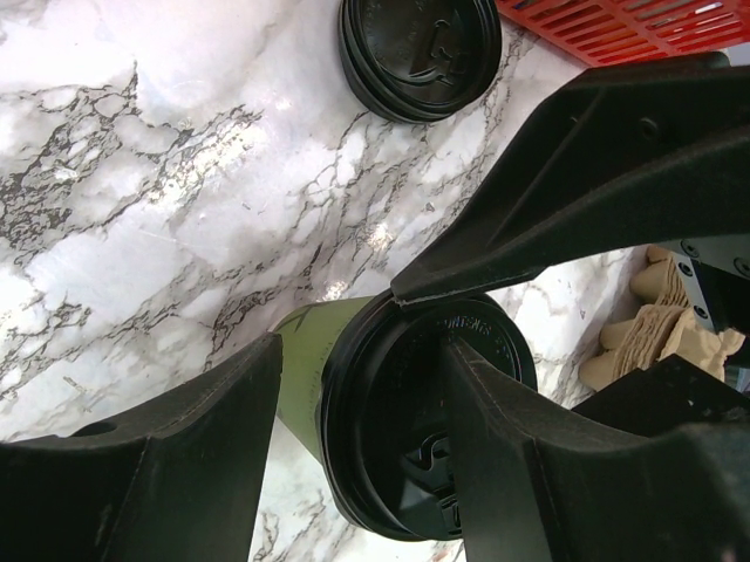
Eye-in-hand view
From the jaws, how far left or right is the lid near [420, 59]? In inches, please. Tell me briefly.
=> Approximately 1.2 inches right.
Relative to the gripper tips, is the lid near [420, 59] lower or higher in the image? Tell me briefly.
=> The lid near [420, 59] is higher in the image.
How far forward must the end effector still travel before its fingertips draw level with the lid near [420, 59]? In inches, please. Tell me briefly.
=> Close to 7.1 inches.
